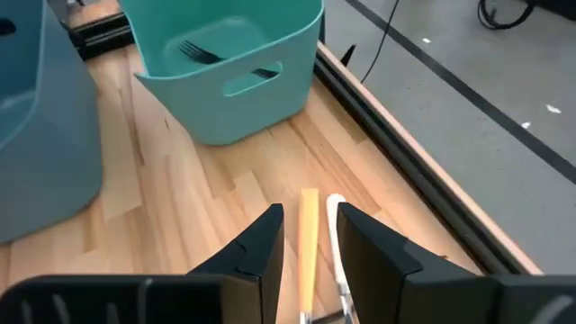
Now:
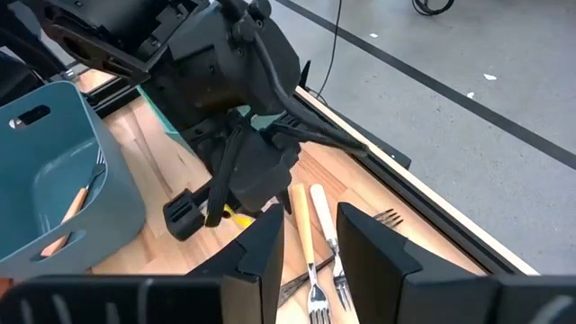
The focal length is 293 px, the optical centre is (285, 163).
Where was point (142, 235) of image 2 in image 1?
[89, 213]
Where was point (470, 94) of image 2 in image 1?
[525, 124]
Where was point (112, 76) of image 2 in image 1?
[114, 12]
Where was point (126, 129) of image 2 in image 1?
[113, 74]
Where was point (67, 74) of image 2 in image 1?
[67, 2]
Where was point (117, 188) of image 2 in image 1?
[50, 141]
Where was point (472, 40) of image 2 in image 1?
[540, 64]
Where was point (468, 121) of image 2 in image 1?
[517, 154]
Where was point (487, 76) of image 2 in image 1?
[550, 108]
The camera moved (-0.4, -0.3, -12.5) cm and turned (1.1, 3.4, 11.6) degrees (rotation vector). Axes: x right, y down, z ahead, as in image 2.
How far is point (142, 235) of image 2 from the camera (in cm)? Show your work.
Same point in image 1: (89, 213)
Lens distortion: small
Without the rotation = (89, 213) rotated by (-1.1, -3.4, -11.6) degrees = (77, 263)
Parallax in x = 77 - 142 = -65 px
Pixels from centre = 77 - 285 = -208 px
Depth = (focal length * move right - pixels from centre * move ahead) / parallax = (293 * (-0.4) - (-208) * (-12.5)) / (-65) = (-117.2 - 2600) / (-65) = -2717.2 / (-65) = 41.8 cm
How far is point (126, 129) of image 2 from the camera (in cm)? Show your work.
Same point in image 1: (113, 74)
Lens distortion: small
Without the rotation = (113, 74) rotated by (-1.1, -3.4, -11.6) degrees = (75, 116)
Parallax in x = 75 - 126 = -51 px
Pixels from centre = 75 - 285 = -210 px
Depth = (focal length * move right - pixels from centre * move ahead) / parallax = (293 * (-0.4) - (-210) * (-12.5)) / (-51) = (-117.2 - 2625) / (-51) = -2742.2 / (-51) = 53.8 cm
